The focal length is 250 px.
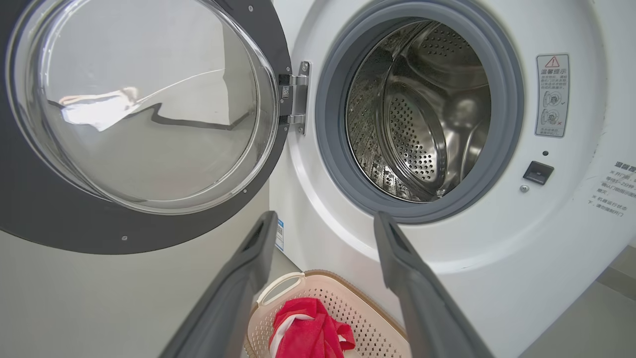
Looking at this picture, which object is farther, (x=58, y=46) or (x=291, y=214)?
(x=291, y=214)

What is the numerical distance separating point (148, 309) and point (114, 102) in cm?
44.2

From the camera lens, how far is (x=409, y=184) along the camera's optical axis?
69.6 cm

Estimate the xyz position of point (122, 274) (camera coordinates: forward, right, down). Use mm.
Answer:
(572, -458, 233)

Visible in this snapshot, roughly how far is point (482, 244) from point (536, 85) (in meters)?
0.20

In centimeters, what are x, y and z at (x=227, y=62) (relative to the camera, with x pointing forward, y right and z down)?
(40.1, -14.3, -18.8)

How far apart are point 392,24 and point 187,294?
2.238 feet

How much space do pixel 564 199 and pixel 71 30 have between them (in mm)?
598

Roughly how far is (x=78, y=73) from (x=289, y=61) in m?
0.31

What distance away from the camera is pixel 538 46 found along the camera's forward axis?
0.769ft

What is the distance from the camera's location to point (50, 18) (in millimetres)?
272

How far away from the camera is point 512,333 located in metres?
0.30

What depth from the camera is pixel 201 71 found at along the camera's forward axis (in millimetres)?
383

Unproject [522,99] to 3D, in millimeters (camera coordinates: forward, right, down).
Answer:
(256, 226, -84)

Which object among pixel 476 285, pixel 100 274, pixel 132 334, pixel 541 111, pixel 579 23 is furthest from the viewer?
pixel 100 274

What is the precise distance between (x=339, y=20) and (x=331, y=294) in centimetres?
51.9

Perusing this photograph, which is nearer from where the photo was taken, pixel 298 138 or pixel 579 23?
pixel 579 23

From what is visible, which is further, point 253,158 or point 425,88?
point 425,88

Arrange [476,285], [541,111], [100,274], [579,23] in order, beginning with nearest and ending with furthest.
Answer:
[579,23] < [541,111] < [476,285] < [100,274]

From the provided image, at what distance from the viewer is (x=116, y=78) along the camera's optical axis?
326mm

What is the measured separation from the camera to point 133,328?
477 millimetres

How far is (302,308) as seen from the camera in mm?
485

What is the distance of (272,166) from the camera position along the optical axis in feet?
1.72
